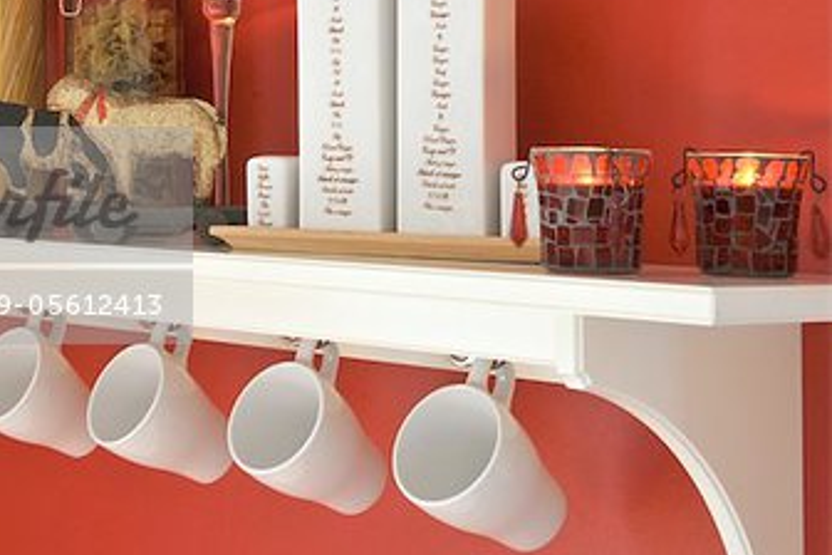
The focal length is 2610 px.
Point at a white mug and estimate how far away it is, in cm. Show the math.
Location: (479, 464)
Edge pixels: (424, 400), (543, 543)
Size in pixels = sqrt((543 - 424)**2 + (543 - 400)**2) = 186 px
Actual size ~ 12.6 cm
Depth = focal length * actual size / size in pixels = 2610 * 12.6 / 186 = 176.8 cm
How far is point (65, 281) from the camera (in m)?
1.900
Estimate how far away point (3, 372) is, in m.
2.057
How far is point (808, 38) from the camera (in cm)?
172.5
